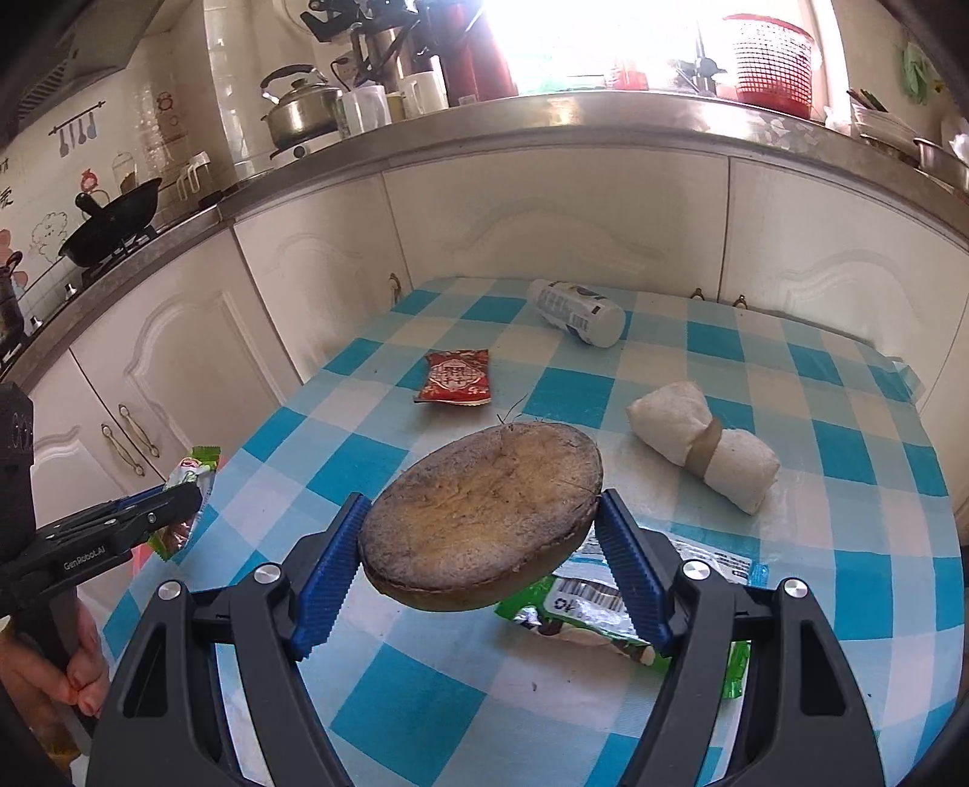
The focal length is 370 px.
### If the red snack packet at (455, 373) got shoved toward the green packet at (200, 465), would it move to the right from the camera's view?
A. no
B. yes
A. no

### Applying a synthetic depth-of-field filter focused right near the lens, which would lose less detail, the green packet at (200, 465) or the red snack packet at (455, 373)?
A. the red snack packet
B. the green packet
B. the green packet

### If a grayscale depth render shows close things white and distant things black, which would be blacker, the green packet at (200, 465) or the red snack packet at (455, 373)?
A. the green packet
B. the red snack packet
B. the red snack packet

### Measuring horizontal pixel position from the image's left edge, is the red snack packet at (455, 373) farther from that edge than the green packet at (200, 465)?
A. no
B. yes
B. yes

